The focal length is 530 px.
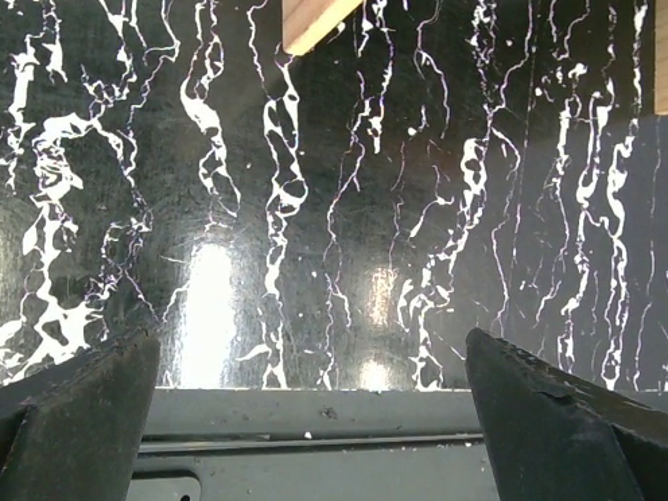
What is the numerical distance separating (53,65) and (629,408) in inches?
12.83

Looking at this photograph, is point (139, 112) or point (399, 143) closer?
point (139, 112)

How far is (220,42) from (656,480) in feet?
1.109

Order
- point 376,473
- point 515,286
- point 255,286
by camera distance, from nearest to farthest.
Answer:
point 255,286 < point 376,473 < point 515,286

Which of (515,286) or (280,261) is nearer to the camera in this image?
(280,261)

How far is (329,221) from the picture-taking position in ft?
1.222

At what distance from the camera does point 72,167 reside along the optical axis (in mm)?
303

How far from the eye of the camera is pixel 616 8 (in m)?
0.498

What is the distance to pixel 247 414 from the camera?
364mm

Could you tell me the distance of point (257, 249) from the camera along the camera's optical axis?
350 millimetres

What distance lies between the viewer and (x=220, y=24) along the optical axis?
34.1 cm

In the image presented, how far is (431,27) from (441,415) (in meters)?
0.308

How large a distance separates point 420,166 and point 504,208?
0.088 m

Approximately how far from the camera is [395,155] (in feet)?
1.298

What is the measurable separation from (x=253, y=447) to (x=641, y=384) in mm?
394

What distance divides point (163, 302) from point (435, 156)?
0.229 meters

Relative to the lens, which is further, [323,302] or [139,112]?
[323,302]

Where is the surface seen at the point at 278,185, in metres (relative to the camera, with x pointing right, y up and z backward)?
(-0.038, 0.044, -0.356)

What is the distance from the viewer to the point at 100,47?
1.017ft

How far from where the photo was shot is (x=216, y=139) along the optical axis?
0.339 metres

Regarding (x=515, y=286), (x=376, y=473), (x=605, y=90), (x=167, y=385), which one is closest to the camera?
(x=167, y=385)

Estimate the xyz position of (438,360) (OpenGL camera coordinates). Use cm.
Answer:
(8.2, -8.7, -41.2)

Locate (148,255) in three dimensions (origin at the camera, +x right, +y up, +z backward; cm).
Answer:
(-11.4, -0.3, -32.0)
